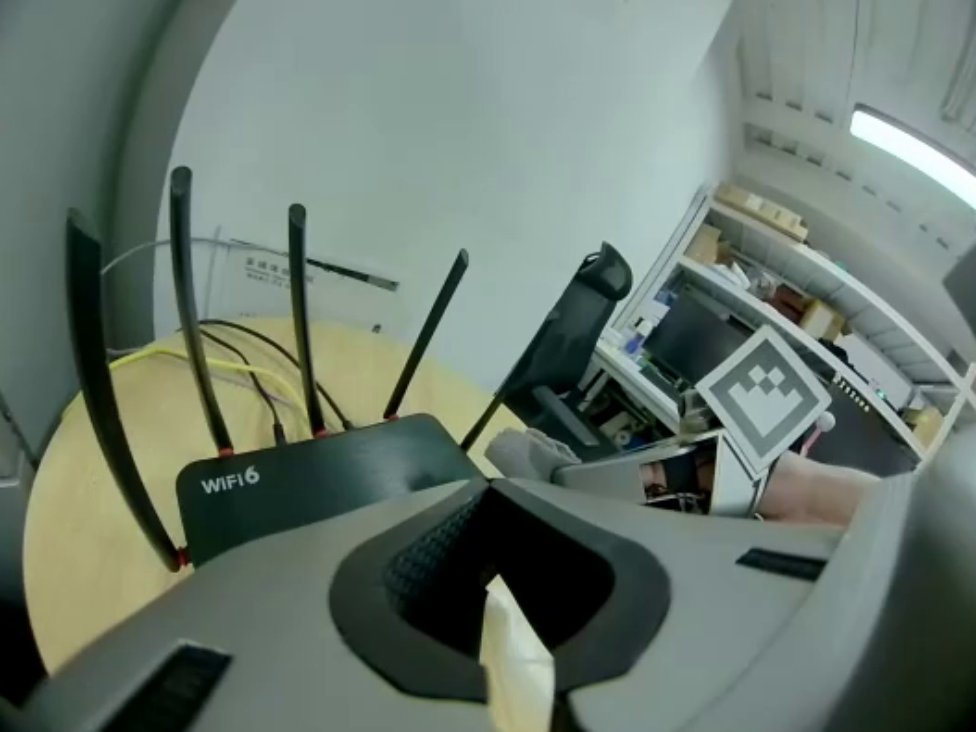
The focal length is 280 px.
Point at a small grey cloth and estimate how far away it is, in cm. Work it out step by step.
Location: (526, 454)
Opposite edges: (486, 448), (578, 460)
Apparent size = sqrt((578 - 486)^2 + (460 - 448)^2) = 93 px
Real size ≈ 7.9 cm
Depth = focal length * real size / apparent size = 280 * 7.9 / 93 = 23.8 cm
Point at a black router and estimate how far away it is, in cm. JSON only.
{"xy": [317, 467], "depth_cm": 18.7}
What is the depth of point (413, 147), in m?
0.387
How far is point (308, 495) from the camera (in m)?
0.165
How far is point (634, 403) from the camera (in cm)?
122.7
